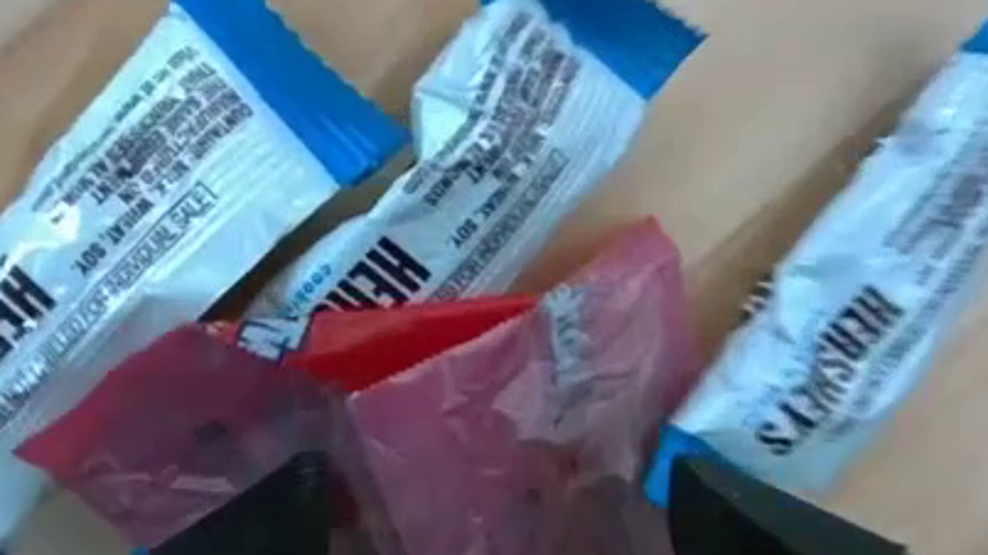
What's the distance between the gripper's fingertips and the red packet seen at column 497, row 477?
0.6 centimetres
